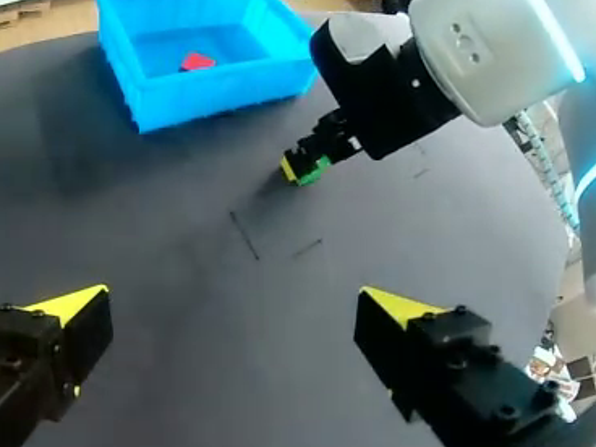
I want to know how far the spot at (319, 408) is from the camera. (in centimeters)
Roughly 25.5 cm.
I'd like the distance from the camera to the spot at (321, 297). (in centimeters)
Looks like 29.9 cm.
In this image, is the spot at (246, 263) over 58 cm away from the camera?
no
How far away from the viewer does the spot at (399, 136) sit, in centimeters?
Around 21.6 cm.
Please report the distance between the lens and the spot at (452, 302). (in centimeters)
36.5 cm from the camera.
How far away does the spot at (230, 429) sit from the point where this was shot, in centimeters?
It's 22.0 cm away.
